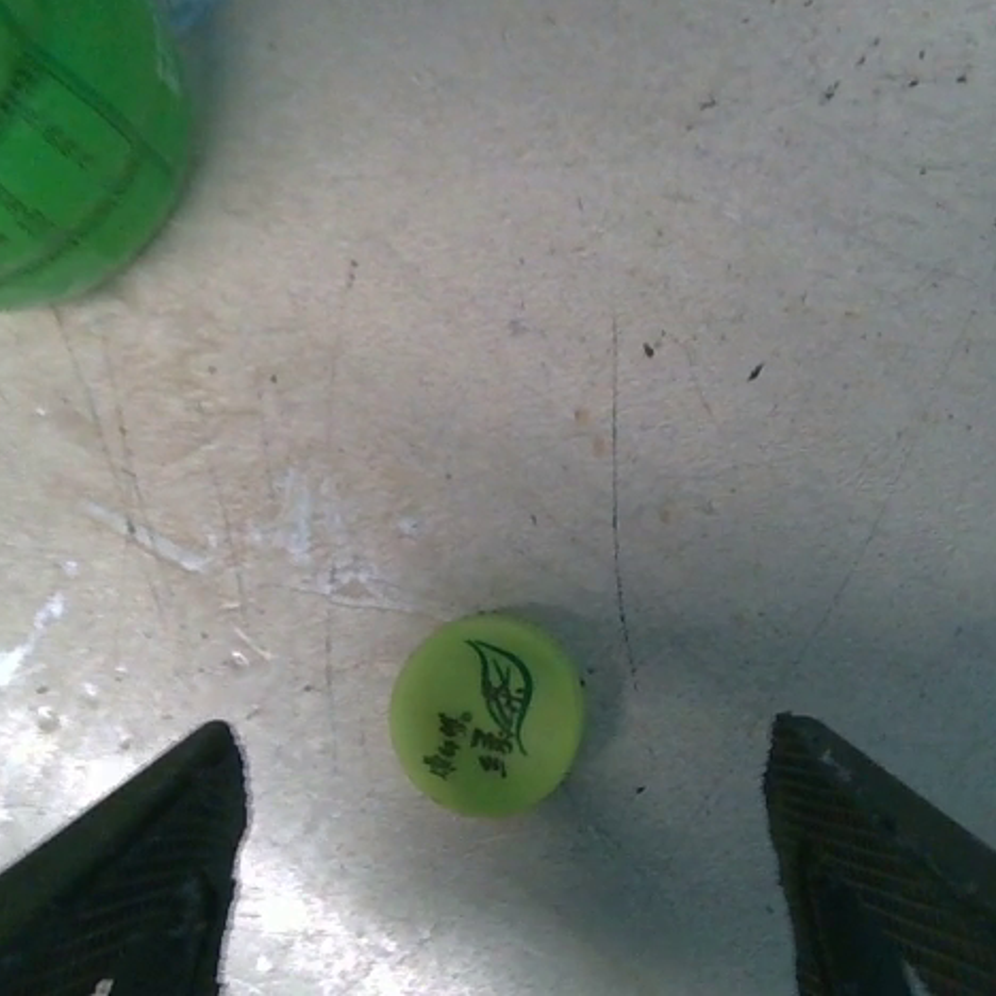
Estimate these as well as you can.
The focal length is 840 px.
Query: If a tool sweeps the green bottle near (5, 113) rightward in the camera image, does the green bottle near (5, 113) get closer to the yellow-green cap near (486, 703)?
Result: yes
Query: Someone told to hand over the left one of the yellow-green cap near (486, 703) and the green bottle near (5, 113), as seen in this photo, gives the yellow-green cap near (486, 703). Was that wrong?
Result: yes
Query: To crop the green bottle near (5, 113) out of the photo while keeping the yellow-green cap near (486, 703), which edge should you trim from: bottom or top?
Result: top
